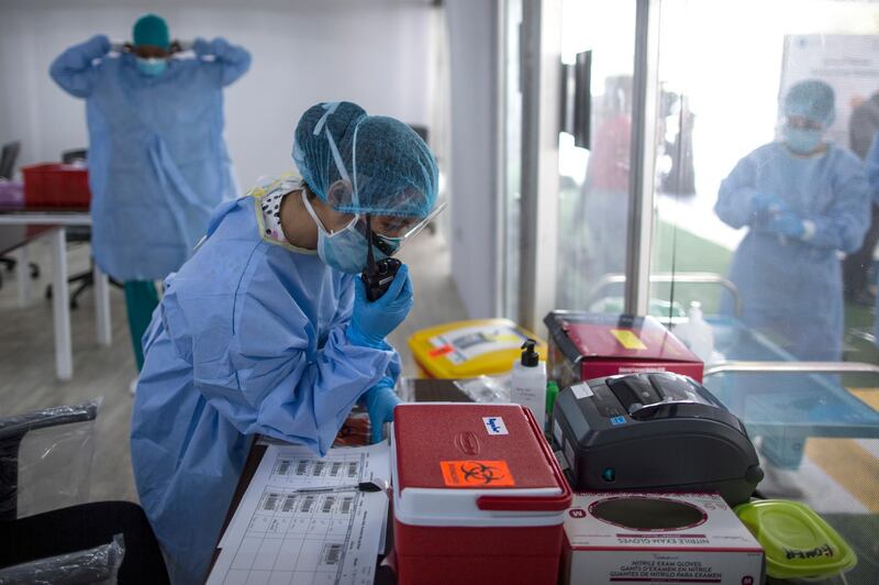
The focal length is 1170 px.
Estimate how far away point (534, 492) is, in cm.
129.0
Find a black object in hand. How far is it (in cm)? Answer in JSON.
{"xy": [377, 268], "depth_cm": 159.7}
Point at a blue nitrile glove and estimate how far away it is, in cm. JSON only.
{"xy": [379, 311], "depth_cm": 160.1}
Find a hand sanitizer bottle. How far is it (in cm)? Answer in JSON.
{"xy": [530, 382], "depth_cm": 168.9}
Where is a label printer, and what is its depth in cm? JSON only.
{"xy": [654, 437], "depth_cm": 142.5}
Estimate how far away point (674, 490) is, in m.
1.438
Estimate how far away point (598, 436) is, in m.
1.436
